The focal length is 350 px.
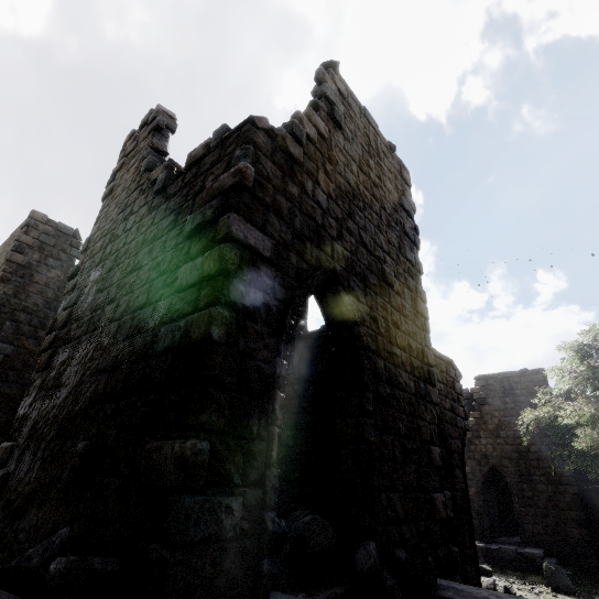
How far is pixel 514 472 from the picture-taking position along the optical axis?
69.0 feet

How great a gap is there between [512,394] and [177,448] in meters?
25.1

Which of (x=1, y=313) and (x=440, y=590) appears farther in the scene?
(x=1, y=313)

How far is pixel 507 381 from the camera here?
912 inches

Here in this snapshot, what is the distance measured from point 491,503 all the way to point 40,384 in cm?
2515

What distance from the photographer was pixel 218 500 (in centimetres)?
310

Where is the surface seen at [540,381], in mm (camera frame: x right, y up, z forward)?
(15335, -5170, 22077)

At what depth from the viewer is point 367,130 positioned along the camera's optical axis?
8.76 metres

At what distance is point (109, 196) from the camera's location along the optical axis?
9040 mm

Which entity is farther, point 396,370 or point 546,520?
point 546,520

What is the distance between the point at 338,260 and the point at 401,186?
5.12 meters

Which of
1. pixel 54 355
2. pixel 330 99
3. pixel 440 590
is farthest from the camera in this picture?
pixel 330 99

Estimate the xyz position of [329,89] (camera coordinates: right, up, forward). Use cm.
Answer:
(65, 441, 734)

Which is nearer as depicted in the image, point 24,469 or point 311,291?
point 311,291

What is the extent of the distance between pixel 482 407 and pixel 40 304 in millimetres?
25273

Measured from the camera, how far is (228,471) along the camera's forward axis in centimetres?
328

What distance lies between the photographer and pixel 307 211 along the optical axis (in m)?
5.55

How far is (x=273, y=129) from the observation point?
5.36m

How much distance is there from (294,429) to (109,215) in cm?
702

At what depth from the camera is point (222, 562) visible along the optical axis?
3.02m

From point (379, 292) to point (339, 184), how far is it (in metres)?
2.21

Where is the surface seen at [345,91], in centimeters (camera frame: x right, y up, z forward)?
(107, 483, 812)

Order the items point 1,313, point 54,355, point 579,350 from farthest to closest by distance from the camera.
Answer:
point 579,350 → point 1,313 → point 54,355
